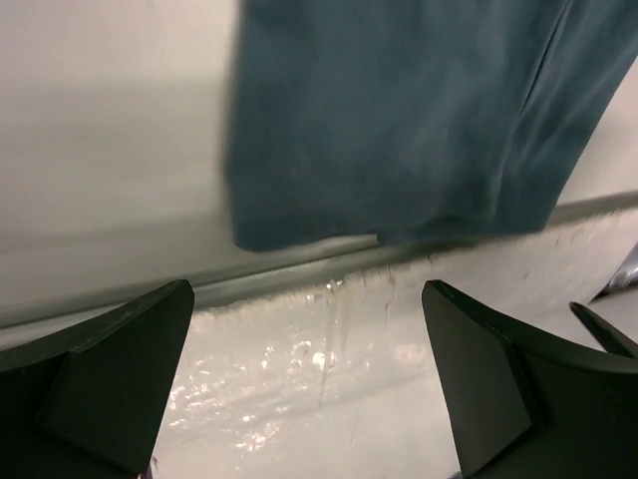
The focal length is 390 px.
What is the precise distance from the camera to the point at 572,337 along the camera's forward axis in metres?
0.40

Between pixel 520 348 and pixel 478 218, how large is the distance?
145 millimetres

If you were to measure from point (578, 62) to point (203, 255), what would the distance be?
0.20m

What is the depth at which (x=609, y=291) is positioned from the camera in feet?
1.23

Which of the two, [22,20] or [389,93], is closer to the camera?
[22,20]

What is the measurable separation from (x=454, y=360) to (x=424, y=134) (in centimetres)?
10.5

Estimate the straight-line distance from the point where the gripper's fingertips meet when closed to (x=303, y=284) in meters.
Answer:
0.07

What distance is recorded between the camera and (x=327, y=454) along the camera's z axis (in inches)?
14.72

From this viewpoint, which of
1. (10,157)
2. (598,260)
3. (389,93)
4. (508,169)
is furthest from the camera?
(598,260)

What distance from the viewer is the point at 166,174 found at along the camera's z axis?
5.84 inches

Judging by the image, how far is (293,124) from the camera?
0.501 feet

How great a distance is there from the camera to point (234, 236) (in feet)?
0.57

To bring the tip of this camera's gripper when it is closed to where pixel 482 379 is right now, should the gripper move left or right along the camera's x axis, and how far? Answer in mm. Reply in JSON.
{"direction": "right", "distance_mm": 45}

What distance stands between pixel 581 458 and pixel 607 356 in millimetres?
20

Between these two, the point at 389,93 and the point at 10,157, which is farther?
the point at 389,93

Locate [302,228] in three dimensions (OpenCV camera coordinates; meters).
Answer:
(-0.009, -0.008, 0.184)

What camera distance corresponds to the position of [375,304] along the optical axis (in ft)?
0.81

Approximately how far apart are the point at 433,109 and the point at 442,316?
0.314ft

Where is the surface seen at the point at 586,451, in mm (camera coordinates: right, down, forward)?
(42, 33, 61)

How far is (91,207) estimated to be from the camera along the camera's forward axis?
0.15 meters

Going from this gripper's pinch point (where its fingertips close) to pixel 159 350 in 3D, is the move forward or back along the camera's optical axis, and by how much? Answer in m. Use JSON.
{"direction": "back", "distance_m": 0.031}

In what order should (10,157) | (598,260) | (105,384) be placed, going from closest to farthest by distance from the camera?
(105,384)
(10,157)
(598,260)

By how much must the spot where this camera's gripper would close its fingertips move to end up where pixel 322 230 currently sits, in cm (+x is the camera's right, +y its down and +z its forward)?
(0.6, -2.4, 3.9)

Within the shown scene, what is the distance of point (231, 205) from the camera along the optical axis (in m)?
0.17

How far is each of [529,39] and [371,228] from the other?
108 mm

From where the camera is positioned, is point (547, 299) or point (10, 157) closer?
point (10, 157)

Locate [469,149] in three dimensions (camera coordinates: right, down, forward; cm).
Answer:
(7.2, -4.6, 18.8)
